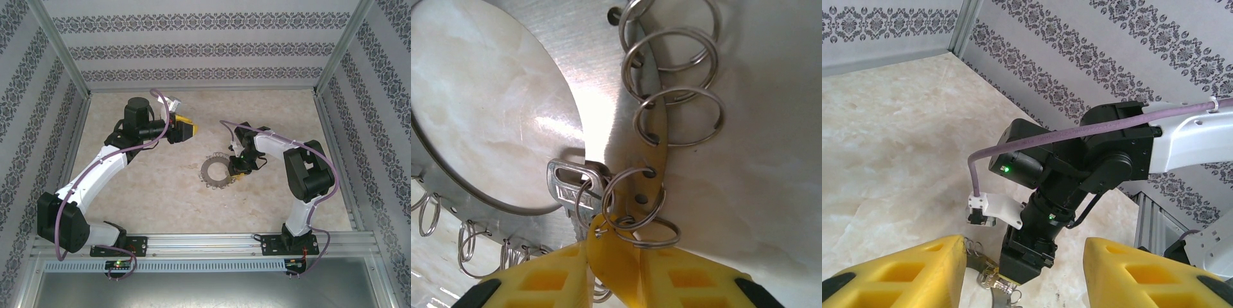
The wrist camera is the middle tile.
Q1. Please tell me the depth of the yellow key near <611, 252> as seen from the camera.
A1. roughly 0.080 meters

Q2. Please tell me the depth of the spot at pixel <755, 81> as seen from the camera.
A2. roughly 0.062 meters

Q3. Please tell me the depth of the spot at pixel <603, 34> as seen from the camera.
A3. roughly 0.069 meters

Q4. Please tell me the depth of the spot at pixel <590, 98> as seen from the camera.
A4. roughly 0.079 meters

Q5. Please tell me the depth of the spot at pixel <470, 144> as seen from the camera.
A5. roughly 0.108 meters

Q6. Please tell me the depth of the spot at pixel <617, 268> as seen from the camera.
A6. roughly 0.079 meters

